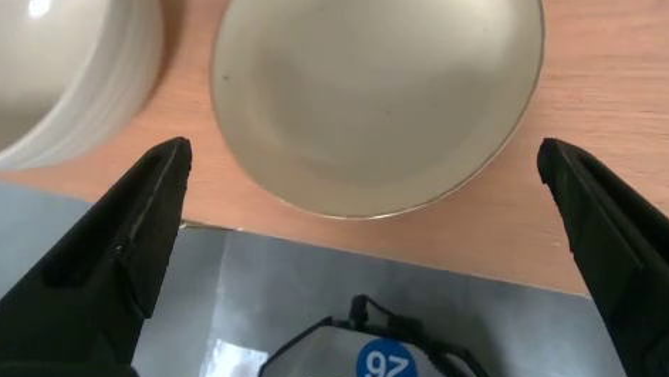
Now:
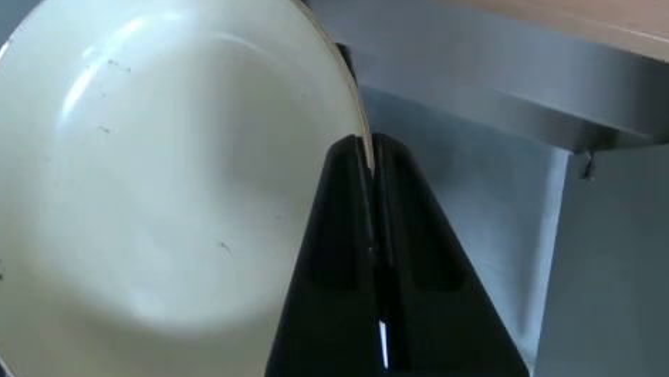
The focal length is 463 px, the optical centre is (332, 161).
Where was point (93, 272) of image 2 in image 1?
out of view
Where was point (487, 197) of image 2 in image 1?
[560, 311]
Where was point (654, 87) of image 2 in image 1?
out of view
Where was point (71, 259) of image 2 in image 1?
out of view
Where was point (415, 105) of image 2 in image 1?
hidden
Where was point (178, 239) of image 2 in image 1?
out of view
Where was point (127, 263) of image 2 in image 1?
out of view
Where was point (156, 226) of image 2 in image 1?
out of view
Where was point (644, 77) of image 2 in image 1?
out of view
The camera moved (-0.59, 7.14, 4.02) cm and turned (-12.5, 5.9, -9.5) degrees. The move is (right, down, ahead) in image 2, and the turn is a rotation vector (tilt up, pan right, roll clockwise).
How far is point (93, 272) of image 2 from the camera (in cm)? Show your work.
Match in image 1: out of view, so can't triangulate
Depth by eye: about 18.5 cm
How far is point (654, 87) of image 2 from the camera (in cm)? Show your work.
Match in image 1: out of view, so can't triangulate
Depth by eye: about 47.1 cm
